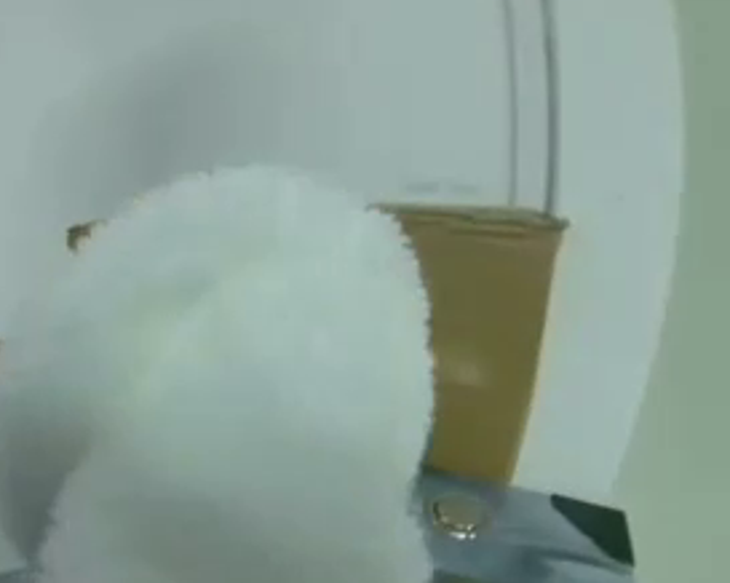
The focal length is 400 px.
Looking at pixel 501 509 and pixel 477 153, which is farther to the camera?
pixel 477 153

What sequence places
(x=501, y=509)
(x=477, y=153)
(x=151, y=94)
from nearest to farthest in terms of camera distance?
(x=501, y=509) → (x=477, y=153) → (x=151, y=94)

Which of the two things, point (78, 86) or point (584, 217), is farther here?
point (78, 86)

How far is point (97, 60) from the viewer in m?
0.439

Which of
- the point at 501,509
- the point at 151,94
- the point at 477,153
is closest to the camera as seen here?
the point at 501,509

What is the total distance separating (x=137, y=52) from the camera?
16.42 inches

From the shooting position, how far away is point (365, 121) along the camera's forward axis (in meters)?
0.358

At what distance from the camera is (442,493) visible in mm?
301

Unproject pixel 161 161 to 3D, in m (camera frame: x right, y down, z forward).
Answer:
(-0.229, -0.162, 0.431)

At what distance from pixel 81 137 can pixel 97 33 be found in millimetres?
150

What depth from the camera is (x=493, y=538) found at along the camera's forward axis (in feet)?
0.830

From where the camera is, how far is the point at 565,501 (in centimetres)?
30.0

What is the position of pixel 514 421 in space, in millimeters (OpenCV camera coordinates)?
(123, 98, 323)

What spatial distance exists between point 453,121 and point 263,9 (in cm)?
21.7

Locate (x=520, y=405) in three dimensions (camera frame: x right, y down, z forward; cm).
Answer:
(12.5, 8.5, 32.1)

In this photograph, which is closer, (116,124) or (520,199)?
(520,199)

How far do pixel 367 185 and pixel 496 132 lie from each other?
11.3 cm

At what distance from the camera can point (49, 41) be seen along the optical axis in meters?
0.464

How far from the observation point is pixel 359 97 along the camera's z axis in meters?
0.356

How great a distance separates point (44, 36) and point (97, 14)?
0.490 feet

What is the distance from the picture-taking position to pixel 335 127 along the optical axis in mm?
367

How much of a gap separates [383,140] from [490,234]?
12.2 cm
